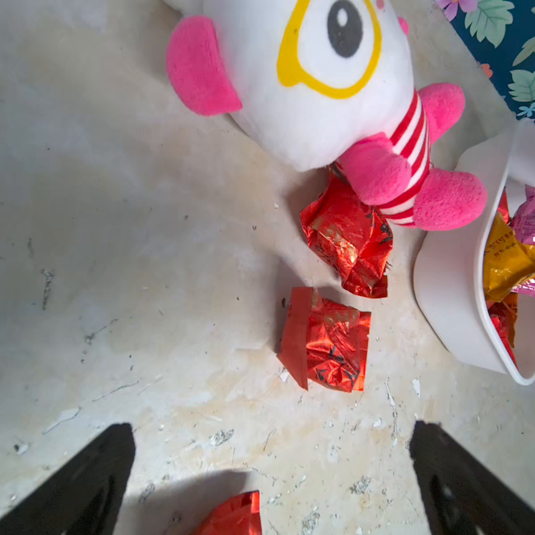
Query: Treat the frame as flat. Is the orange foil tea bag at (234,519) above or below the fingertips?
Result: Below.
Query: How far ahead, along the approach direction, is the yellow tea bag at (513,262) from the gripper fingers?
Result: About 14.7 cm.
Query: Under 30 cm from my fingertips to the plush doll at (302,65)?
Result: Yes.
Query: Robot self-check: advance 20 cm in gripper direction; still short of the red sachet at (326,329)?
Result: No.
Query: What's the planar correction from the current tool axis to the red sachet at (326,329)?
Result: Right 2.8 cm, down 2.3 cm.
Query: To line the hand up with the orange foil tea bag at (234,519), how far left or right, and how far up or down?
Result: Left 2.3 cm, down 9.2 cm.
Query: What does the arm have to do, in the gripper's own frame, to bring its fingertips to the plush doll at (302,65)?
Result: Right 1.0 cm, up 10.3 cm, forward 8.6 cm.
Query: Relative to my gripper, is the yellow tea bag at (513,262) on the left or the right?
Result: Right.
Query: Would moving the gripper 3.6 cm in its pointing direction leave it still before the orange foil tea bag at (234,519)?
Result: No.
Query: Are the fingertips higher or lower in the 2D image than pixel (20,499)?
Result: Higher.
